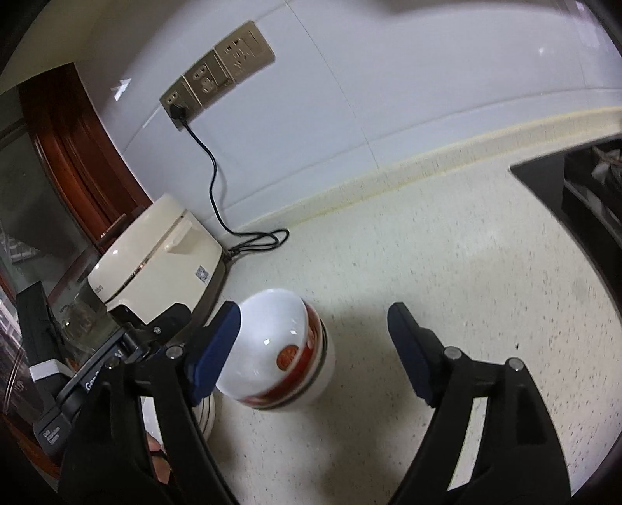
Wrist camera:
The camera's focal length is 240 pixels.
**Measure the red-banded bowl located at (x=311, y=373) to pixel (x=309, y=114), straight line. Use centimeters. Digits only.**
37.9

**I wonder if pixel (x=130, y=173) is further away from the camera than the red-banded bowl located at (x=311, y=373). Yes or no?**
yes

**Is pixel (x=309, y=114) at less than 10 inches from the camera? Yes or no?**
no

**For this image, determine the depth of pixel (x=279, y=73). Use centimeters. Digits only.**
32.0

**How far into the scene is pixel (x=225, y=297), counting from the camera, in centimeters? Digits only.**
42.5

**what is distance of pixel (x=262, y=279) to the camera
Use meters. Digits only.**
0.407

